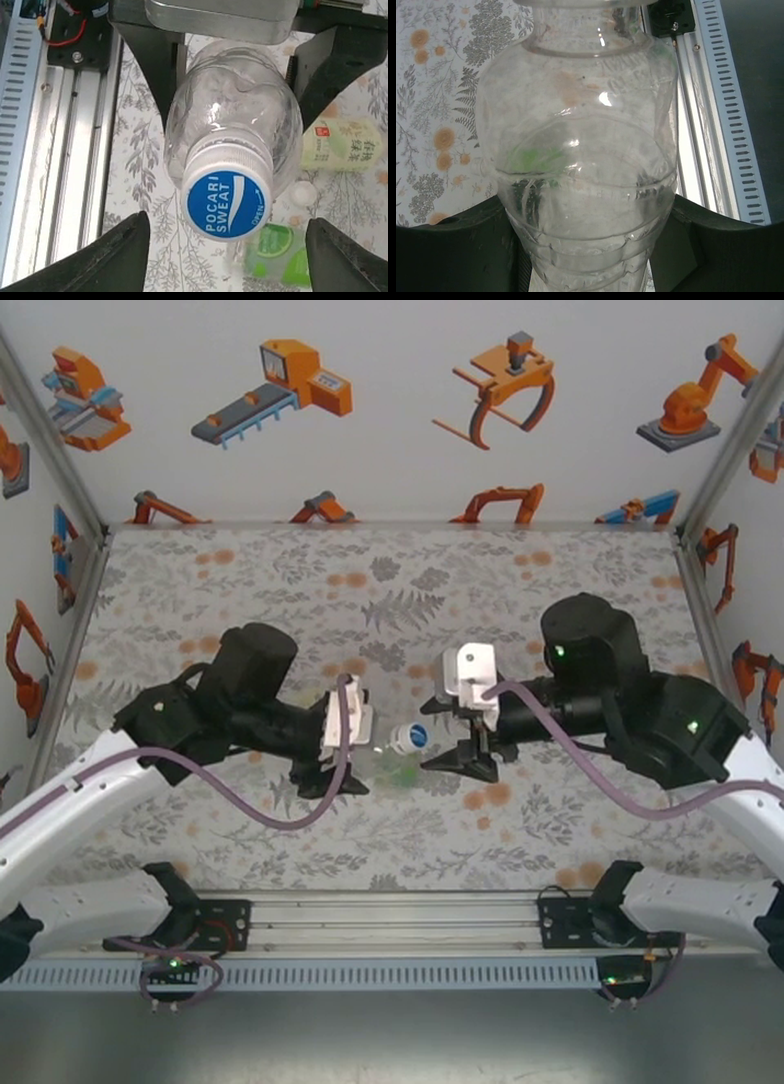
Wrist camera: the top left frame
Prompt: Compared with the jaws, is the aluminium rail near 45,184 on the left or the right?
Response: left

Prompt: How far does the hand need to go straight ahead to be even with the aluminium rail near 45,184 (meters)? Leave out the unit.
Response: 0.208

Prompt: What's the camera depth reading for the white cap near 303,194 (meters)? Leave out the unit.
Response: 0.518

Prompt: how far forward must the claw go to be level with the yellow-label bottle near 350,144
I need it in meters. Leave out the unit.
Response: 0.257

Prompt: What is the Euclidean distance from the gripper fingertips to the green-label bottle near 277,253 (meters)? Leave out the unit.
Response: 0.298

Prompt: Would a move to the left bring the gripper in line with the yellow-label bottle near 350,144? Write 1 for yes and 0 for no.
Response: 0

